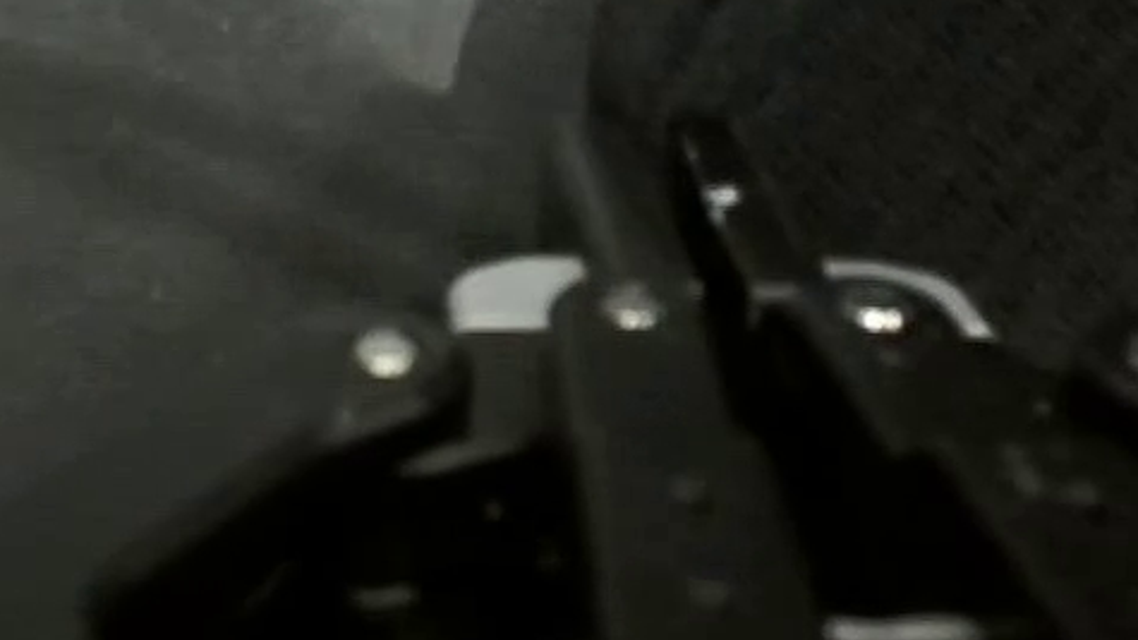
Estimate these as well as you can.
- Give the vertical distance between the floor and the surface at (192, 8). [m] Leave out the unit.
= 0.000
